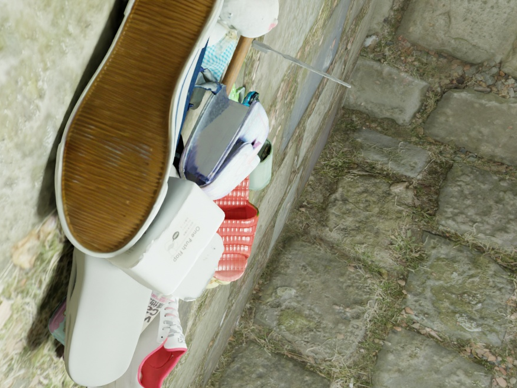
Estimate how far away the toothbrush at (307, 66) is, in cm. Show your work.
Opposite edges: (252, 42), (351, 85)
Physical span across the view ≈ 18.0 cm
Apparent span = sqrt((351 - 252)^2 + (85 - 42)^2) = 108 px
Focal length ≈ 540 px
Depth = focal length * physical span / apparent span = 540 * 18.0 / 108 = 90.0 cm
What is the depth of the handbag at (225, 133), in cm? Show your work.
Opposite edges: (214, 82), (214, 200)
Physical span across the view ≈ 14.7 cm
Apparent span = 200 - 82 = 118 px
Depth = focal length * physical span / apparent span = 540 * 14.7 / 118 = 67.3 cm
